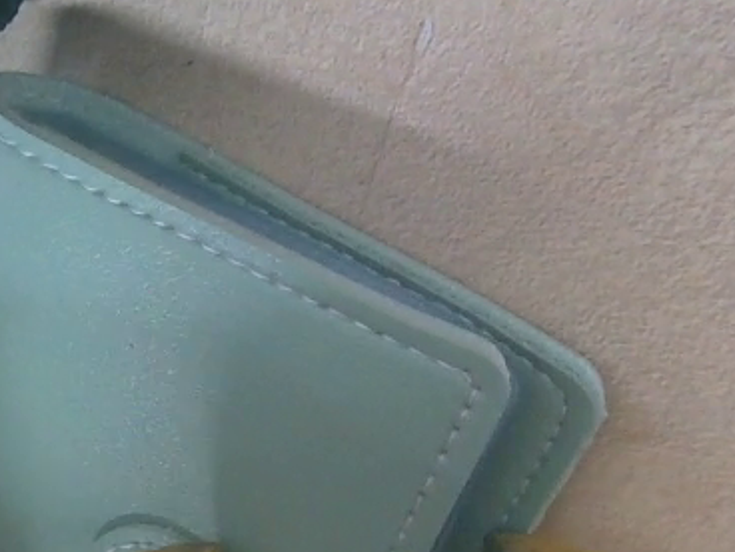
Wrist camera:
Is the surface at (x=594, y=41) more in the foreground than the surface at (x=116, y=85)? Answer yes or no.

Yes.

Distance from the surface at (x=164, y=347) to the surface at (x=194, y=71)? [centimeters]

3.4 centimeters

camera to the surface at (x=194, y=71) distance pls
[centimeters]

The surface at (x=194, y=71) sits about 9.4 centimeters away.

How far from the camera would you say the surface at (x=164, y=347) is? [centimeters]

Its depth is about 8.5 centimeters.

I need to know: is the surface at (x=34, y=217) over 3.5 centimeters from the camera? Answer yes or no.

Yes.

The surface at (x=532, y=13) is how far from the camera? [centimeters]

Its depth is about 7.7 centimeters.

